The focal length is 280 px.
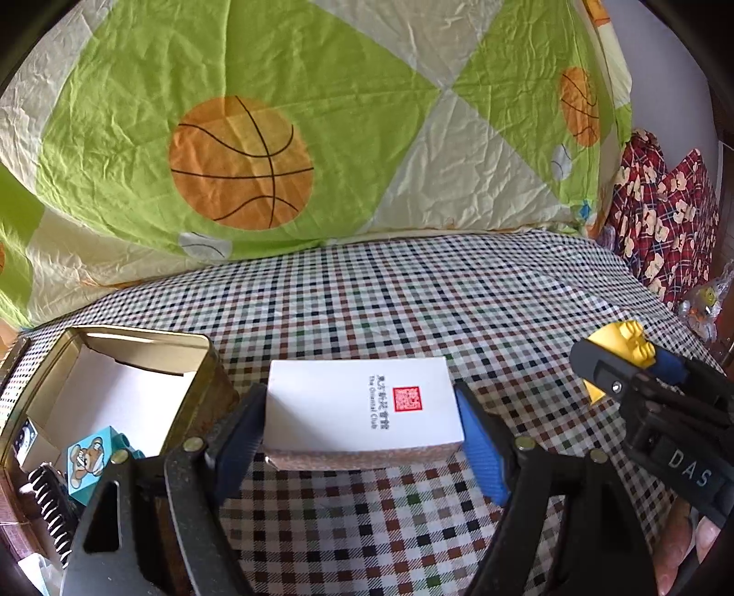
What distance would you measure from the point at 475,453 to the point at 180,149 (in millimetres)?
333

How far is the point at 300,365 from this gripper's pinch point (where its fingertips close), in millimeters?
32

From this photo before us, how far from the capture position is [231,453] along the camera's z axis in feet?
0.234

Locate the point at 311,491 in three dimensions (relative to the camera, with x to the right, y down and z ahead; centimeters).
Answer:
(-2.5, 9.5, 12.6)

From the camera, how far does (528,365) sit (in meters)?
0.188

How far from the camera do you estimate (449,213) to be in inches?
13.66

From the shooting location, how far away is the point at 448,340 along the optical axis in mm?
216

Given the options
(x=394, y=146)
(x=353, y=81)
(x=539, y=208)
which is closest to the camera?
(x=353, y=81)

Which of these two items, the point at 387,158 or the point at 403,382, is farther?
the point at 387,158

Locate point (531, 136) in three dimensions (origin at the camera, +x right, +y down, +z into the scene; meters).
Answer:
(0.252, -0.259, 0.292)

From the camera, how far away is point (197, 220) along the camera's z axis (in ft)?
0.859

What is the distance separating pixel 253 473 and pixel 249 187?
26.1 centimetres

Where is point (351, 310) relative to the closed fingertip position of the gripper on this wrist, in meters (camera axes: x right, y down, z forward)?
(-0.007, -0.038, 0.121)

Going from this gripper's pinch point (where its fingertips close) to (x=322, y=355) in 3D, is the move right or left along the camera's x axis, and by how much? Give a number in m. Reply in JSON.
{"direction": "left", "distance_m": 0.027}

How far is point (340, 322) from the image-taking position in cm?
23.9

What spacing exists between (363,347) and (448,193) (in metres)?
0.241

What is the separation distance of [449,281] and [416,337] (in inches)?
3.77

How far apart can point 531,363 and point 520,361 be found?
10 mm

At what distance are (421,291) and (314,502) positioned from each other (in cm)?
21.0

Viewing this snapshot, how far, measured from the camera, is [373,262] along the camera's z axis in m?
0.323

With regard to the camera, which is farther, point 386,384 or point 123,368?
point 123,368

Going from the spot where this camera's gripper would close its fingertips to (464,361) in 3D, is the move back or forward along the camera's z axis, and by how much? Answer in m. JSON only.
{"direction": "forward", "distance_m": 0.067}

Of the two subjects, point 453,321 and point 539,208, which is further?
point 539,208

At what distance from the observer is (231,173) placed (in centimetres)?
24.1

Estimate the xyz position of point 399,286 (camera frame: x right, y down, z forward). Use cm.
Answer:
(4.0, -2.7, 27.8)

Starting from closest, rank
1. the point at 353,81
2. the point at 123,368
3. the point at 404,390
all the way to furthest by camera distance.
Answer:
the point at 404,390 → the point at 123,368 → the point at 353,81

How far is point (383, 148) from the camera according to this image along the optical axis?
0.889ft
